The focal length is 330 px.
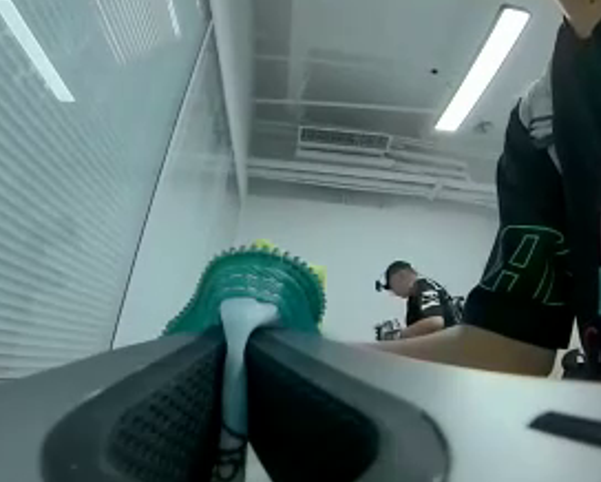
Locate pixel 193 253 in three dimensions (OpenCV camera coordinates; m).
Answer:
(-0.533, 0.074, 1.648)

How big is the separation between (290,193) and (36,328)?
3142 mm

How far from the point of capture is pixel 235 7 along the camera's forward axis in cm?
161.9

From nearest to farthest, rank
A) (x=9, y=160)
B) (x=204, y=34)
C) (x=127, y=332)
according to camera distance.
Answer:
(x=9, y=160) < (x=127, y=332) < (x=204, y=34)

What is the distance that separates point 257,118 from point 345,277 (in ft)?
6.038

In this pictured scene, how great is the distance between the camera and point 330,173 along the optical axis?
328.9cm

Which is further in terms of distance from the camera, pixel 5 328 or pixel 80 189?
pixel 80 189

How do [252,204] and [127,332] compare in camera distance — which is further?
[252,204]

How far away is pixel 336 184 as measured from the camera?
3411 mm

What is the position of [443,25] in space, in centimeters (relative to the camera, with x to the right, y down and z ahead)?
(121.9, -162.1, 227.8)

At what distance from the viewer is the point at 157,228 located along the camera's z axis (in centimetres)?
107.4

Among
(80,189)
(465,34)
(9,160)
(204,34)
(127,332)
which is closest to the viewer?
(9,160)

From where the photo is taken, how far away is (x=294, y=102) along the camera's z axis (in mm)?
3056

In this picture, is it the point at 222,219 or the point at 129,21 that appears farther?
the point at 222,219

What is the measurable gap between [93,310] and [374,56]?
111.27 inches

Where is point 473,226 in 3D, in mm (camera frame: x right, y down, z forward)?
(1964, -100, 3768)

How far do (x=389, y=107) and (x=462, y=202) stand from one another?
153.5 cm

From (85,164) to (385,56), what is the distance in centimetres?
275.1

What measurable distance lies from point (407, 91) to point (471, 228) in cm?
171.9

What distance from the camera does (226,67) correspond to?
5.461 ft

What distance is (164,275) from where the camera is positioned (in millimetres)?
1226

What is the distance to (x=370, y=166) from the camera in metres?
3.289

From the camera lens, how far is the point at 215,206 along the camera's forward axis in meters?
2.049
